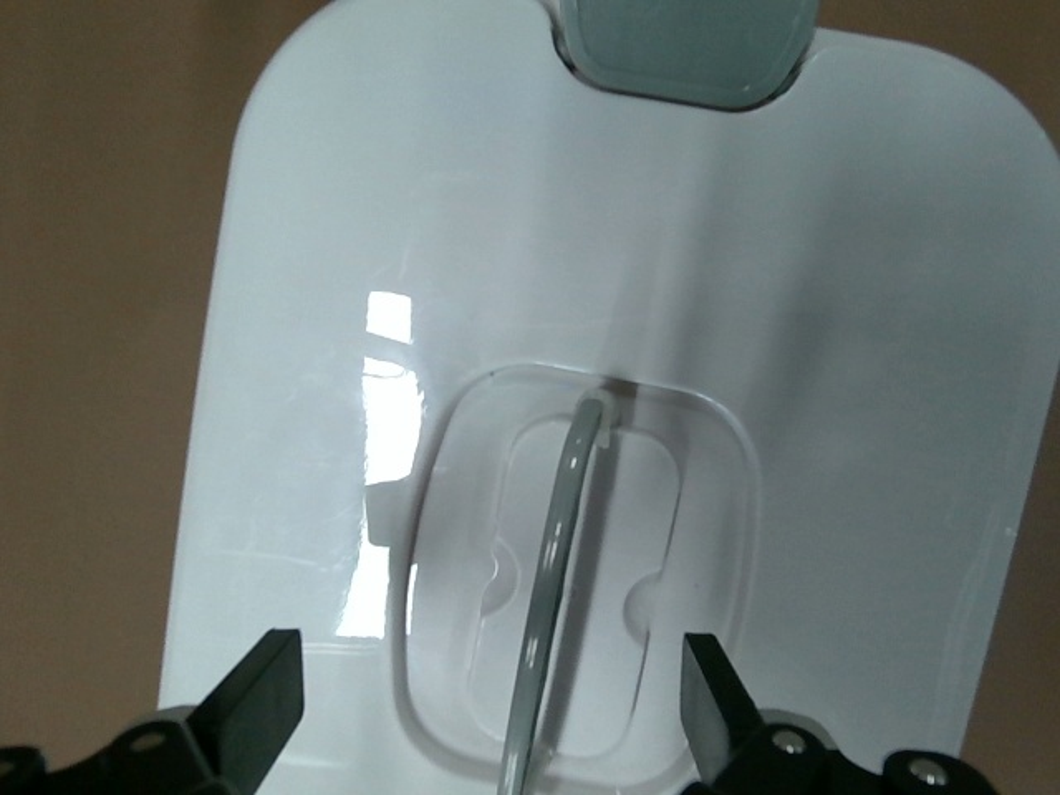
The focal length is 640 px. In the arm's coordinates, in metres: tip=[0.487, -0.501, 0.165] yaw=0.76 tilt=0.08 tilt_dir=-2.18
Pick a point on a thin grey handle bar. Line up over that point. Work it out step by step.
Thin grey handle bar: at (560, 547)
Spot straight below the gripper: (512, 589)
Offset right in the picture ≈ 0.015 m
Offset up in the picture ≈ 0.015 m
Picture right, in the arm's axes = (cos(yaw), sin(yaw)) = (cos(0.76), sin(0.76)) = (0.725, 0.689)
Picture up, in the arm's axes = (-sin(yaw), cos(yaw)) = (-0.689, 0.725)
Move = offset right * picture right + offset up * picture up = 0.015 * (0.725, 0.689) + 0.015 * (-0.689, 0.725) = (0.001, 0.021) m
New position = tip + move = (0.487, -0.501) + (0.001, 0.021) = (0.488, -0.480) m
Distance to move = sqrt(0.001^2 + 0.021^2) = 0.021 m
Lined up before moving (within 0.02 m)? 0.021 >= 0.02, so no
